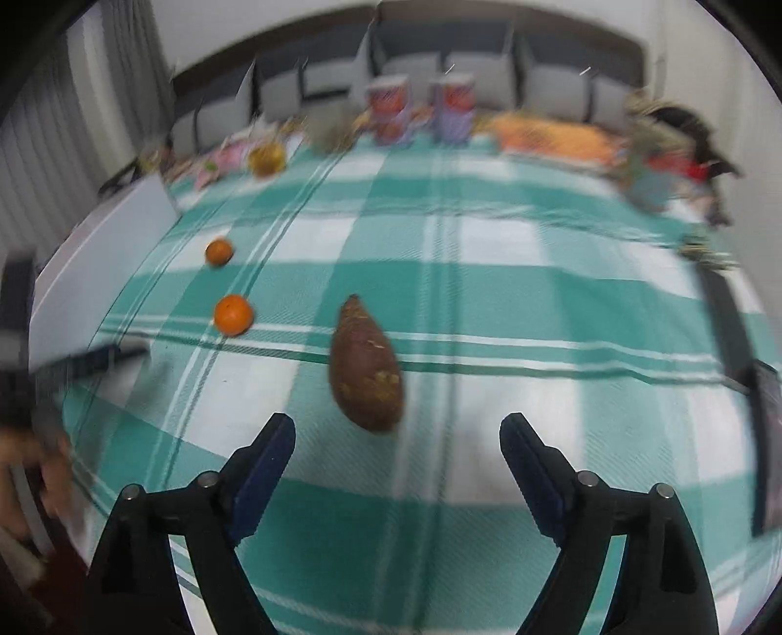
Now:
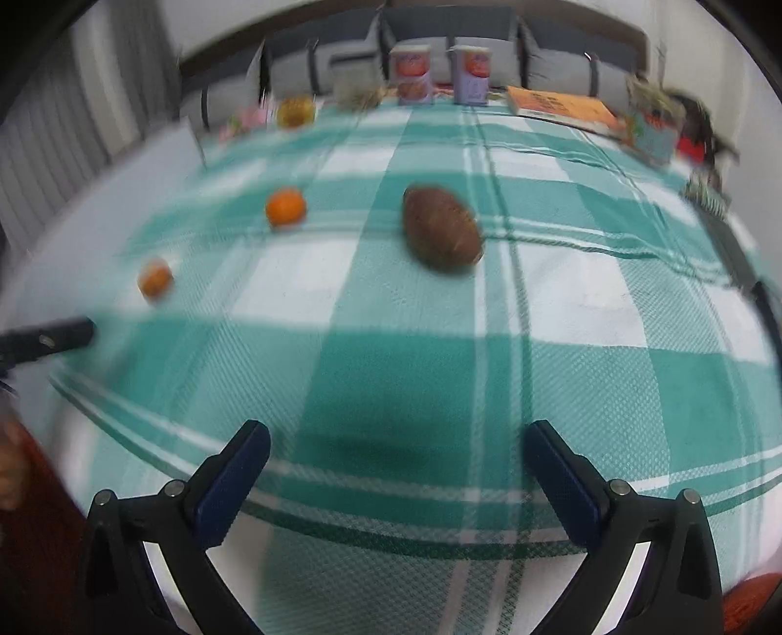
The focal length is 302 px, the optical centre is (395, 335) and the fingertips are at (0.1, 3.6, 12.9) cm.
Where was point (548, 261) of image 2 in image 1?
[491, 401]
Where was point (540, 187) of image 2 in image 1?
[505, 279]
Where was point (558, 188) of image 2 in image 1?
[527, 277]
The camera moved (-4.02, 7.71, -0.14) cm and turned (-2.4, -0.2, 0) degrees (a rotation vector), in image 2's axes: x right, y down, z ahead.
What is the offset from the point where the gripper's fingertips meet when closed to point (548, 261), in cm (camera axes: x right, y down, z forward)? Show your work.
In image 1: (491, 401)
Lens distortion: too large to triangulate
Estimated depth ≈ 16.6 cm
Right of the camera ≈ 9.5 cm
Down from the camera ≈ -4.6 cm
From the fingertips = (right, down, depth) - fingertips = (9.5, -4.6, 16.6) - (0.1, 3.6, 12.9) = (9.4, -8.2, 3.7) cm
Is that point where the fingertips would close? no
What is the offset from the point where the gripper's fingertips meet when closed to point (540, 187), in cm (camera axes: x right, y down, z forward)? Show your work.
In image 1: (505, 279)
Lens distortion: too large to triangulate
Estimated depth ≈ 21.8 cm
Right of the camera ≈ 12.6 cm
Down from the camera ≈ -13.0 cm
From the fingertips = (right, down, depth) - fingertips = (12.6, -13.0, 21.8) - (0.1, 3.6, 12.9) = (12.5, -16.6, 8.9) cm
Is that point where the fingertips would close? no
